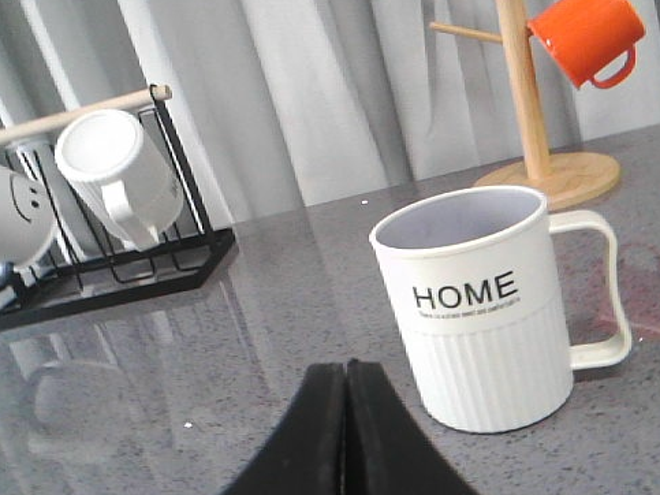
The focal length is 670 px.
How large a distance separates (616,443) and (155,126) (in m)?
0.533

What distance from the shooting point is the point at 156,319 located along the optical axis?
1.895 ft

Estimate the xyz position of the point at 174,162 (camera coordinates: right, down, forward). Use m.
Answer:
(-0.155, -0.085, 0.674)

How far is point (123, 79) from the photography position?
2.649ft

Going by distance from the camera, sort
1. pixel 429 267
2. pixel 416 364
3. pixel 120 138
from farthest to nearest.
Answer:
pixel 120 138
pixel 416 364
pixel 429 267

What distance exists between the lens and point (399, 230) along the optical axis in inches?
13.30

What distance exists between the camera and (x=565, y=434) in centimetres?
30.2

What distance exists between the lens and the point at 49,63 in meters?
0.778

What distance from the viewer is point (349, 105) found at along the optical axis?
2.464 feet

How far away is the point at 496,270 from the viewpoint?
0.282 metres

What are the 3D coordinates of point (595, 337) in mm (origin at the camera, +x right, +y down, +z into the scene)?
(145, 49, 368)

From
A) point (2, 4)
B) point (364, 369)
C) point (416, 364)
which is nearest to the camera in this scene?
point (364, 369)

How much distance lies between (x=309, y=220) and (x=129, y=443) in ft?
1.214

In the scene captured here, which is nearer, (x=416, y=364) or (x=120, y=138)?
(x=416, y=364)

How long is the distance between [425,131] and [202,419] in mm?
456

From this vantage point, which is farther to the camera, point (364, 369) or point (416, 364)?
point (416, 364)

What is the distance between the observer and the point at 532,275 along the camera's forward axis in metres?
0.290

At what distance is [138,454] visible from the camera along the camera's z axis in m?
0.382

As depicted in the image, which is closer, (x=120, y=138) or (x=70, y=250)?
(x=120, y=138)

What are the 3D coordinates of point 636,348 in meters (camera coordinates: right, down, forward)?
(0.159, 0.052, 0.349)

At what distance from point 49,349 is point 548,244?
0.444m

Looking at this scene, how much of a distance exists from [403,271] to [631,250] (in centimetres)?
23.1

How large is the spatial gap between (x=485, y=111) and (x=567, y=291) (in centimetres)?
36.2
